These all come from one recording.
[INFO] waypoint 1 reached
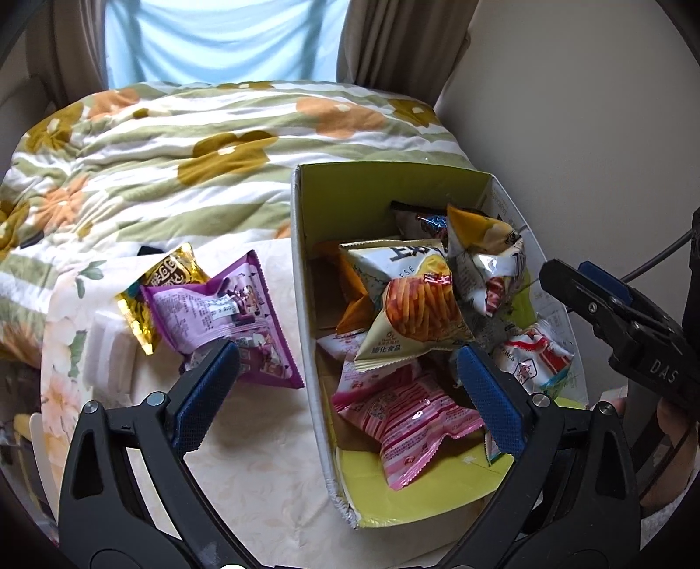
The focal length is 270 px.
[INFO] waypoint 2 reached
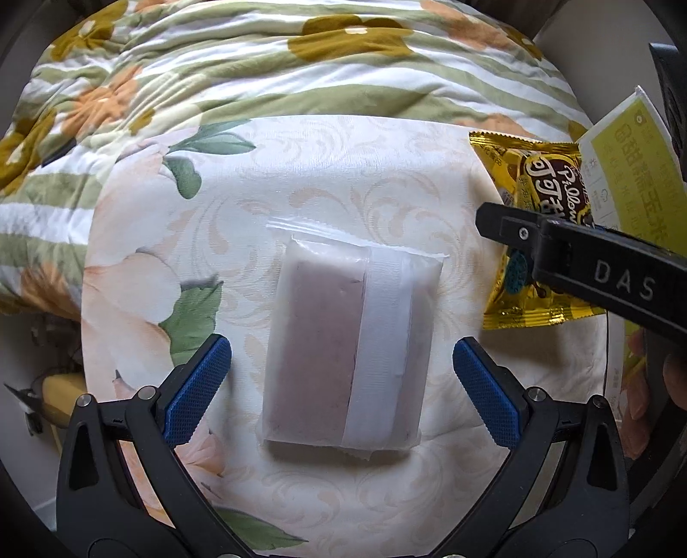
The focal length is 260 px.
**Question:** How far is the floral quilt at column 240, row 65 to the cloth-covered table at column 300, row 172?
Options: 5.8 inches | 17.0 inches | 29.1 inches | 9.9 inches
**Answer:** 17.0 inches

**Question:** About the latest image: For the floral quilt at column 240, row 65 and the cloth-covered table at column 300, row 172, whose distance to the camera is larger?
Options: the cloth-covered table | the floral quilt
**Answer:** the floral quilt

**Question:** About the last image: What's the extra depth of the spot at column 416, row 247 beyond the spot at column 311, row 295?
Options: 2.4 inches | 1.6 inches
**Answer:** 1.6 inches

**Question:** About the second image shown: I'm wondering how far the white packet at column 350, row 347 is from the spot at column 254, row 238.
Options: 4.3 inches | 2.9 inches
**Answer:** 2.9 inches

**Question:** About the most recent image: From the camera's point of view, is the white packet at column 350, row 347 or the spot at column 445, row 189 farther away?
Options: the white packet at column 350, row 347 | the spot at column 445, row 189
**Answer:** the spot at column 445, row 189

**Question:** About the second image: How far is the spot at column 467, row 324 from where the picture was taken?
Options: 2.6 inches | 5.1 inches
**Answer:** 5.1 inches

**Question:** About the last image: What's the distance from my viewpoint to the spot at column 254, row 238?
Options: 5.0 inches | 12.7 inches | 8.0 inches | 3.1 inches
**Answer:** 5.0 inches

